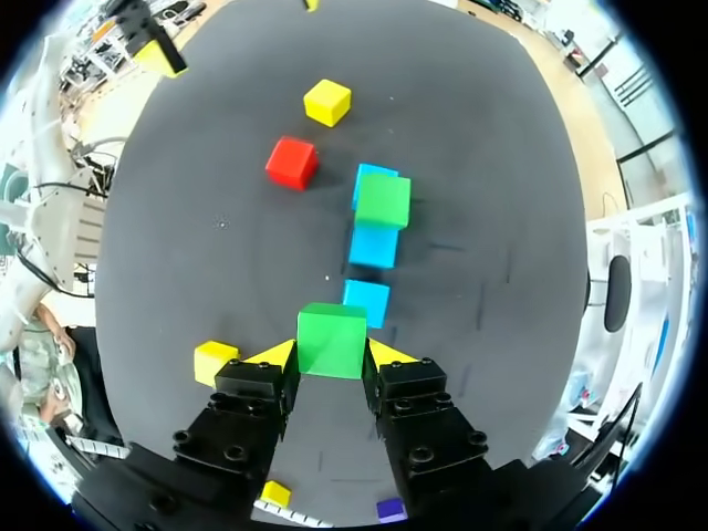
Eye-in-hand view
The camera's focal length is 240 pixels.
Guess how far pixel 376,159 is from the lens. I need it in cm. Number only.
19.3
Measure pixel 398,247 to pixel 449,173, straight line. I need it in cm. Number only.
8.9
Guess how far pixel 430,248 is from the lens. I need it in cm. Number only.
18.6
